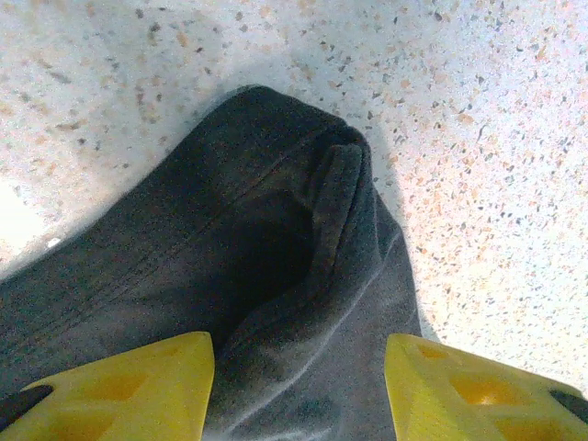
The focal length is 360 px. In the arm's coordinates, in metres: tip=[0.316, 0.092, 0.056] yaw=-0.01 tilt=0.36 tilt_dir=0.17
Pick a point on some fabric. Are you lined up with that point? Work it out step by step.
Fabric: pixel (260, 241)
Going straight down, the gripper lands at: (282, 317)
Gap right in the image ≈ 0.001 m
Gap up in the image ≈ 0.014 m
Image right, in the arm's axes = (cos(yaw), sin(yaw)) = (cos(-0.01), sin(-0.01)) = (1.000, -0.010)
Image up, in the arm's axes = (-sin(yaw), cos(yaw)) = (0.010, 1.000)
Move = gap right × image right + gap up × image up = 0.001 × (1.000, -0.010) + 0.014 × (0.010, 1.000) = (0.001, 0.014) m
Goal = tip + move = (0.316, 0.092) + (0.001, 0.014) = (0.317, 0.106) m
Distance to move = √(0.001² + 0.014²) = 0.014 m
Lined up (within 0.02 m)? 0.014 < 0.02, so yes
